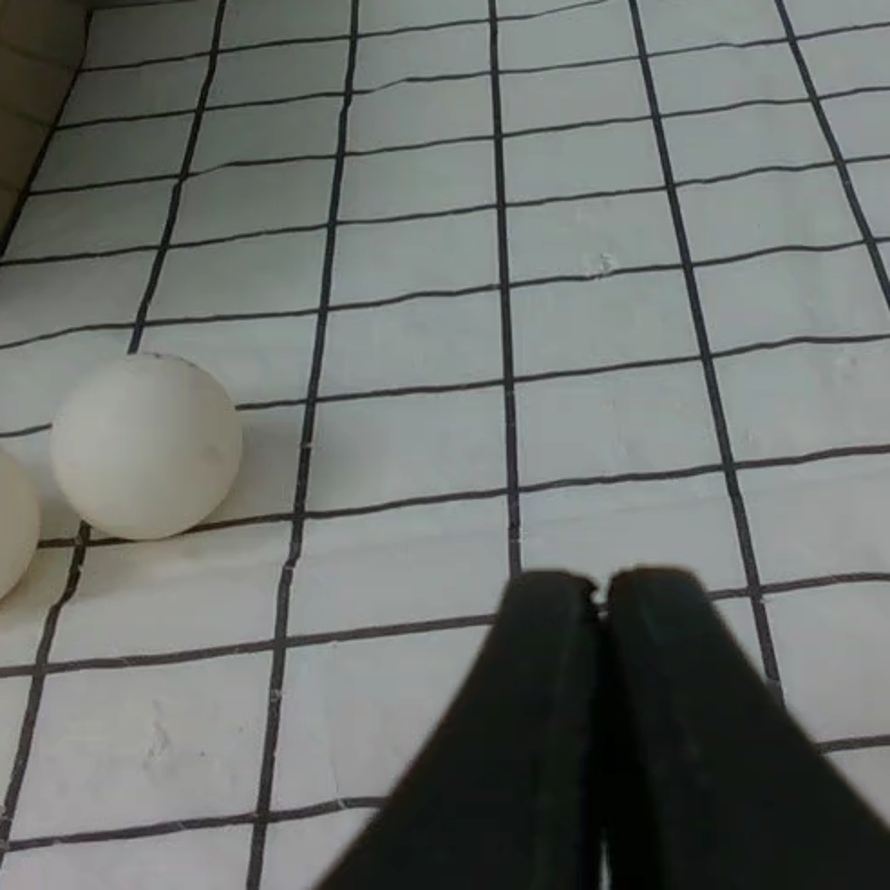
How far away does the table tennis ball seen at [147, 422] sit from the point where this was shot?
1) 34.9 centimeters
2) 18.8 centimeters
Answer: 1
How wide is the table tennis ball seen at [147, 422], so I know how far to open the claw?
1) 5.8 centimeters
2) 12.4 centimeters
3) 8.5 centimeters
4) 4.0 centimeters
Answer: 4
